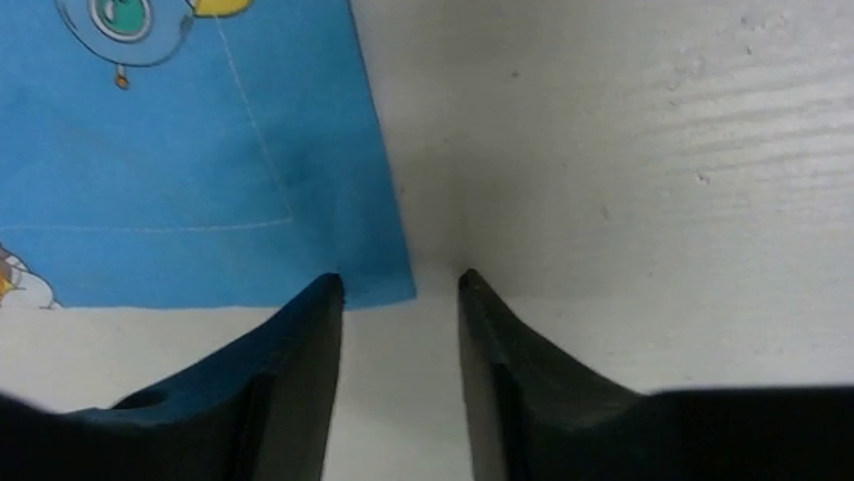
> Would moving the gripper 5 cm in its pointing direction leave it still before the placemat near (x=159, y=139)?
Nope.
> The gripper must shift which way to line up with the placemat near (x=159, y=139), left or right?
Left.
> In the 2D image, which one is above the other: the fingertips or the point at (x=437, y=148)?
The point at (x=437, y=148).
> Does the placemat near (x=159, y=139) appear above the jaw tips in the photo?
Yep.
